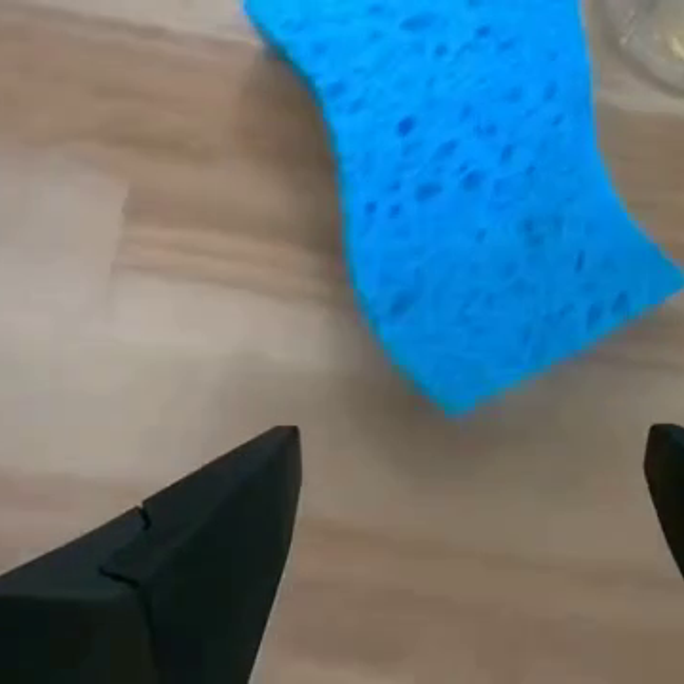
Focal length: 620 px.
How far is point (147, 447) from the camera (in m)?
0.154
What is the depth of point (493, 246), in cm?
14.3
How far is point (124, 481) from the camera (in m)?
0.154
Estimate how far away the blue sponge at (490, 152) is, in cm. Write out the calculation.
Real size ≈ 6.4 cm
Edge pixels: (343, 210), (594, 112)
Apparent size = √((594 - 343)² + (210 - 112)²) = 269 px
Distance from the camera = focal length · real size / apparent size = 620 · 6.4 / 269 = 14.8 cm
